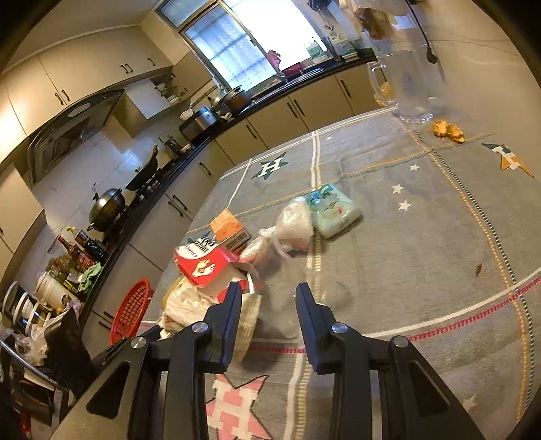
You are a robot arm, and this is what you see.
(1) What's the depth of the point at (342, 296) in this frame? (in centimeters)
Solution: 18.4 cm
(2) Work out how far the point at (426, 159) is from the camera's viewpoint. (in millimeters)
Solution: 222 mm
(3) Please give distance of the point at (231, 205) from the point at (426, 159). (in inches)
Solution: 15.5 in
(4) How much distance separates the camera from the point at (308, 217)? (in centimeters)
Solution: 22.8 cm
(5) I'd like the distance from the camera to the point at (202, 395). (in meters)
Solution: 0.047 m
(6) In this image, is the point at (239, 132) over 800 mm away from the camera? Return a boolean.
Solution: true
